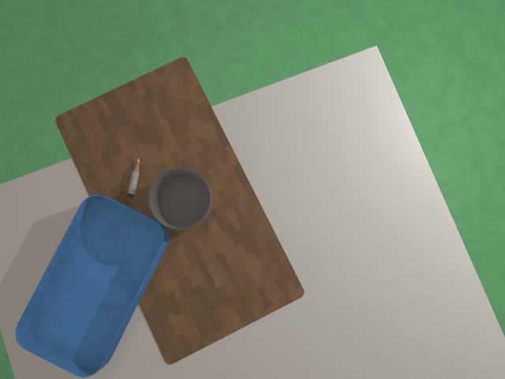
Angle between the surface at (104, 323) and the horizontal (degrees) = 0 deg
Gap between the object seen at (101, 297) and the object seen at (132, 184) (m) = 0.019 metres
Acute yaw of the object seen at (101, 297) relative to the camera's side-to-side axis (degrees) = 64 deg
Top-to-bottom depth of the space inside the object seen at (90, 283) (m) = 0.059 metres
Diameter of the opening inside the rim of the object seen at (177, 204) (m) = 0.138 metres
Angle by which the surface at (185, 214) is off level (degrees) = 0 deg
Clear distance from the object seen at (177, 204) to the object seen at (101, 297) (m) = 0.006 metres
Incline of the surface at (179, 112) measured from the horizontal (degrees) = 0 deg
